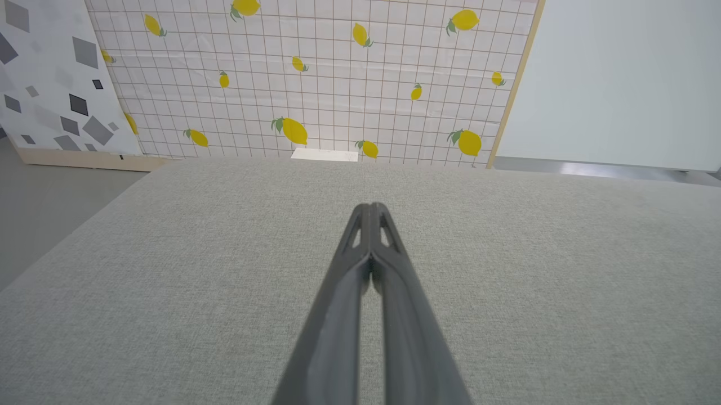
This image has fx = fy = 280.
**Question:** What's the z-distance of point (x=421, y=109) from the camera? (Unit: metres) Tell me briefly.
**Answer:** I'd estimate 0.851 m.

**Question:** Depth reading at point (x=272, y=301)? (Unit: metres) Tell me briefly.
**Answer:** It's roughly 0.218 m from the lens.

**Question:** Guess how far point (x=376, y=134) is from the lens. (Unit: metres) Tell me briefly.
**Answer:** Roughly 0.901 m from the viewpoint.

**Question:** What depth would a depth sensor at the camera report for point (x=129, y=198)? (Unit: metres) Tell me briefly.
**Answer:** 0.350 m, roughly.

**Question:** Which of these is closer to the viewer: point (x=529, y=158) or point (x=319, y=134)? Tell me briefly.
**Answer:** The nearer one is point (x=319, y=134).

